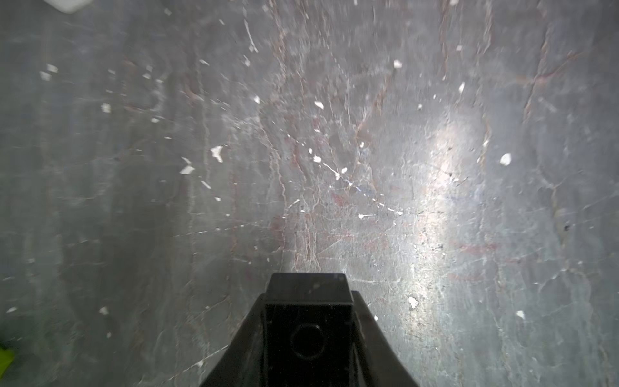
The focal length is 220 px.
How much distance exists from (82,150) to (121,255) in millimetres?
77

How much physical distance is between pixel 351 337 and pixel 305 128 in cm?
11.8

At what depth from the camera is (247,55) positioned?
0.156 metres

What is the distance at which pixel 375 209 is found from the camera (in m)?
0.150

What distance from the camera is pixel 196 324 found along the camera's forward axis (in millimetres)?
151

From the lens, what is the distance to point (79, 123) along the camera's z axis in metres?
0.159

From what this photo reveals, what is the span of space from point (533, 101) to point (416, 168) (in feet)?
0.298

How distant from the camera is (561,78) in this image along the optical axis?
148mm

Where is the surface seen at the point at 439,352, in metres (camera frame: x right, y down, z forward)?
(0.088, 0.105, 0.145)

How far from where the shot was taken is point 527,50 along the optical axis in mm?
150

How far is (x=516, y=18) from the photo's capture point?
151mm

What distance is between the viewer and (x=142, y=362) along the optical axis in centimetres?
15.2

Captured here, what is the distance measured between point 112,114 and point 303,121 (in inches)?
5.55

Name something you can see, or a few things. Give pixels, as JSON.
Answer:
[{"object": "black brick", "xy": [308, 334]}]

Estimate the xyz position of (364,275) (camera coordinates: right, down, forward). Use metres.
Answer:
(0.038, 0.058, 0.148)
